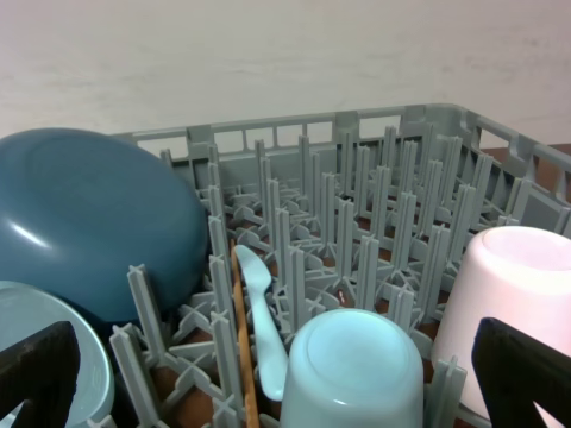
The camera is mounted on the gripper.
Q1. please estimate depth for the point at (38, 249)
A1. about 0.236 m

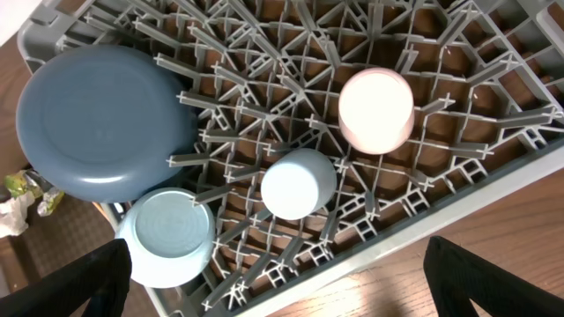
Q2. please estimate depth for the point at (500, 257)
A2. about 0.312 m

